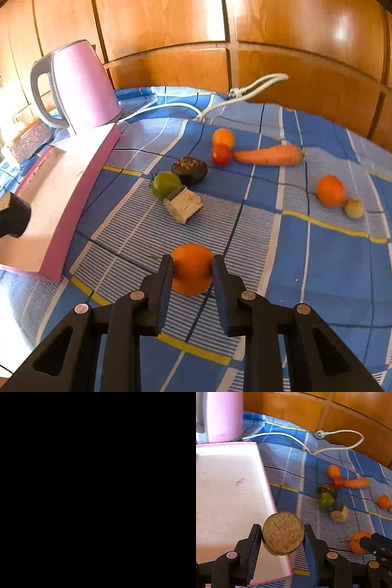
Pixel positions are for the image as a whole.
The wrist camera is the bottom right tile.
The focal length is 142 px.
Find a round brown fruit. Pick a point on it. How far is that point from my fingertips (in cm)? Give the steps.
Where the fingertips would meet: at (280, 527), depth ~ 13.1 cm
Round brown fruit: at (282, 533), depth ~ 10.7 cm
Forward = object depth - fingertip depth = 10.7 - 13.1 = -2.4 cm
Right of the fingertips ~ 0.2 cm
Down from the fingertips ~ -0.2 cm
Straight-line distance = sqrt(forward**2 + right**2 + down**2) = sqrt((-2.4)**2 + 0.2**2 + (-0.2)**2) = 2.4 cm
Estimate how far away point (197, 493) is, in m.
0.220
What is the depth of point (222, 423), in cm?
29.7
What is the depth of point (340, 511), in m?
0.231
